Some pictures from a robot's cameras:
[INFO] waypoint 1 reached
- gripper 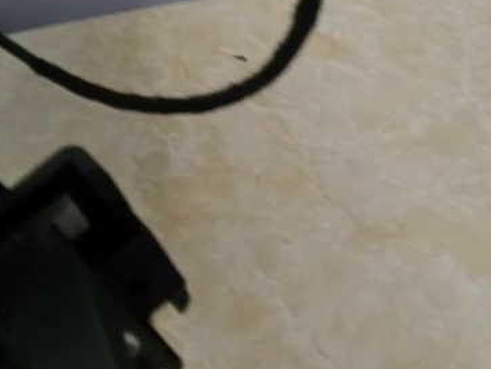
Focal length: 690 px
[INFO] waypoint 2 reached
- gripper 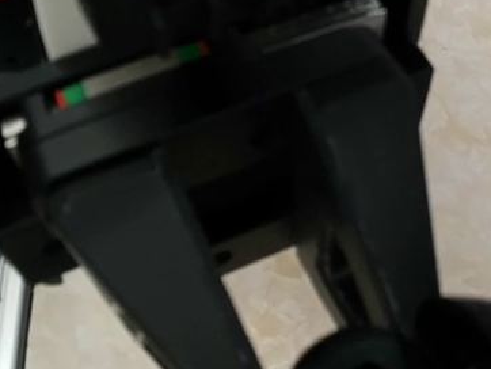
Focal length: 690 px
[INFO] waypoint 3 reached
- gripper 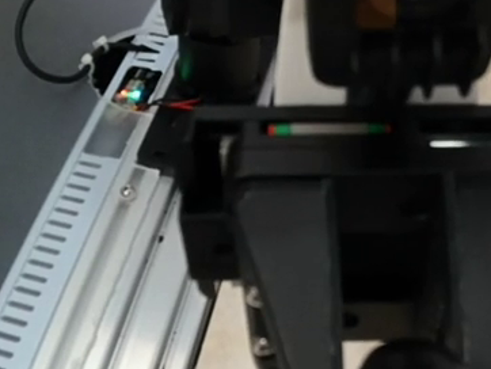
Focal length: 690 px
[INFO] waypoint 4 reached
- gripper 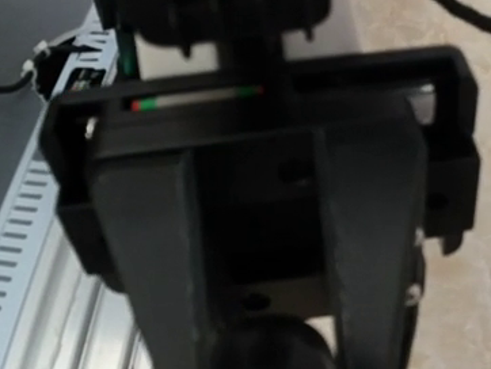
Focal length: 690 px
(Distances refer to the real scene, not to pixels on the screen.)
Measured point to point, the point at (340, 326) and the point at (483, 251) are 351 mm apart.
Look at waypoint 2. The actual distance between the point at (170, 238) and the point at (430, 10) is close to 453 mm.
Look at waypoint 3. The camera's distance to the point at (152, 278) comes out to 442 mm.
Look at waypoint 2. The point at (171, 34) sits 92 mm from the camera.
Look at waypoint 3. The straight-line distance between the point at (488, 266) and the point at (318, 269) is 35 mm.
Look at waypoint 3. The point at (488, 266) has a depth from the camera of 135 mm.
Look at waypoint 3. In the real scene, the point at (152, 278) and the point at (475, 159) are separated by 319 mm, point to point.
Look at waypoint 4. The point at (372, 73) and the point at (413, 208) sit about 41 mm from each other.
